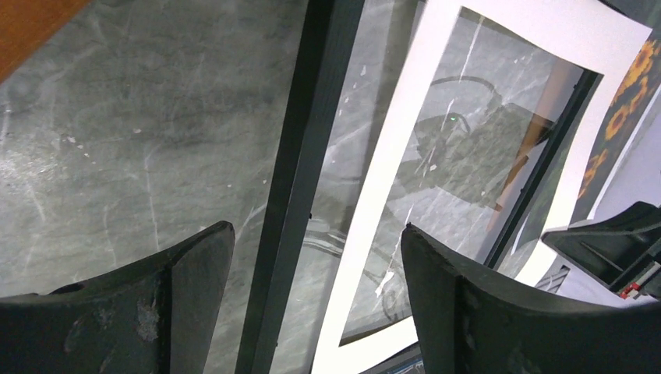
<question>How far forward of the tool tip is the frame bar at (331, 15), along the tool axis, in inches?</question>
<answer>3.9 inches</answer>
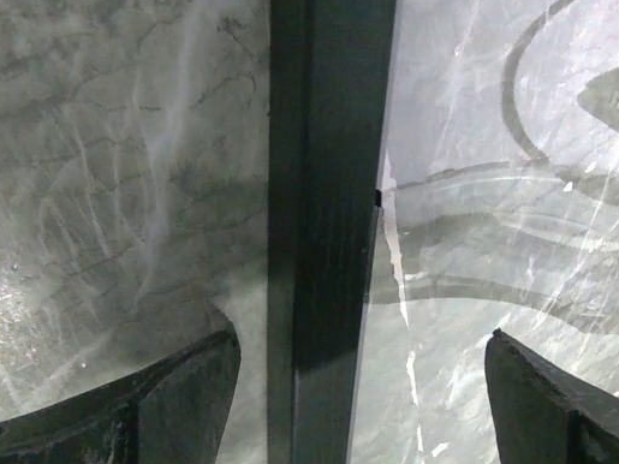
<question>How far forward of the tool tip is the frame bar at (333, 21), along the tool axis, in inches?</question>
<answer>1.3 inches</answer>
